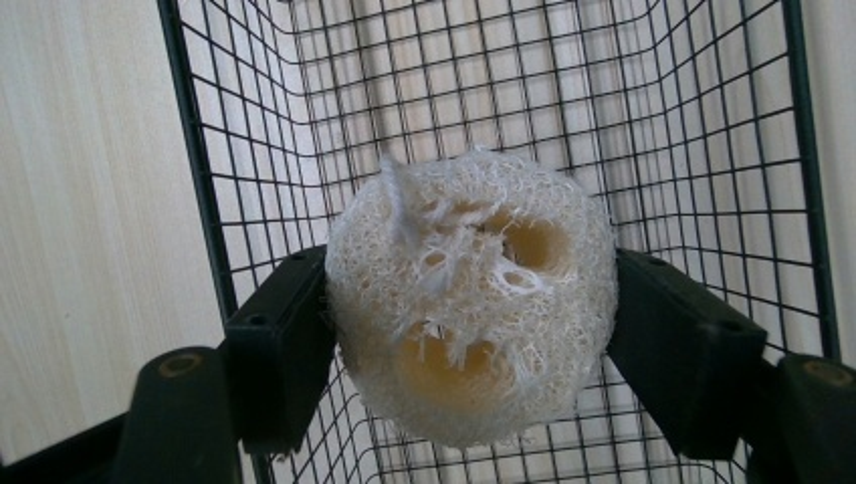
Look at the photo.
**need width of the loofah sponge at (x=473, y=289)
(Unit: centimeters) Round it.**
It's about 5 centimeters across.

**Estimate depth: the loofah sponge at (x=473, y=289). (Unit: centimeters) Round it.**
I'd estimate 7 centimeters.

